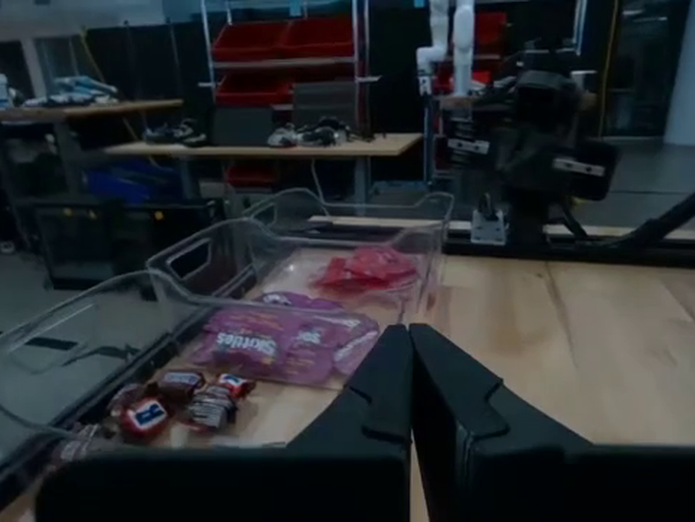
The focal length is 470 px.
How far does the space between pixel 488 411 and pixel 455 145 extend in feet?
1.68

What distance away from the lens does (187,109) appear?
12.983 ft

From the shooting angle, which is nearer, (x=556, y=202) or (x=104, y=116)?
(x=556, y=202)

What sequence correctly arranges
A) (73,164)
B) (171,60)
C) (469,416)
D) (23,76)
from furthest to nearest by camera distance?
(23,76), (171,60), (73,164), (469,416)

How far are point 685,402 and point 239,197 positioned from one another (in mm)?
3585

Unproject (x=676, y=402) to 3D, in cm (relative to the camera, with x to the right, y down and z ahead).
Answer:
(27.1, 11.6, 37.4)

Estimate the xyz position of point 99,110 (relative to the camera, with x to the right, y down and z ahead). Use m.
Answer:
(-1.604, -0.968, 3.053)

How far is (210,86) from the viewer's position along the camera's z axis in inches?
151.67

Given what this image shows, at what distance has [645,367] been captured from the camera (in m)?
0.42

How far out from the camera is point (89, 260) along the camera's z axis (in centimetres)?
269.3

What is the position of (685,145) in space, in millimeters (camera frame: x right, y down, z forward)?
(3748, -1276, 5071)

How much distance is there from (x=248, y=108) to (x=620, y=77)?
13.596 feet

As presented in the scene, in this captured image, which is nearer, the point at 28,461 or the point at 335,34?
the point at 28,461

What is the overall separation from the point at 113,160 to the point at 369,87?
1877 mm

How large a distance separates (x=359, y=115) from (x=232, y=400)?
290.4 cm

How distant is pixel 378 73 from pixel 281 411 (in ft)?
11.32

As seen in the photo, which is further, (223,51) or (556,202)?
(223,51)

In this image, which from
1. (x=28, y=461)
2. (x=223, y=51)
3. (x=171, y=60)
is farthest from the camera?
(x=171, y=60)

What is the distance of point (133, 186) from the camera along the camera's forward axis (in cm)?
300.3

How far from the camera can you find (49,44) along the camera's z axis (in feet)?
14.98

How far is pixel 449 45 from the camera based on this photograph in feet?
8.31

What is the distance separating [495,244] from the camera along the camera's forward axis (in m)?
0.70

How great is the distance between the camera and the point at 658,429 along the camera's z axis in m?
0.35
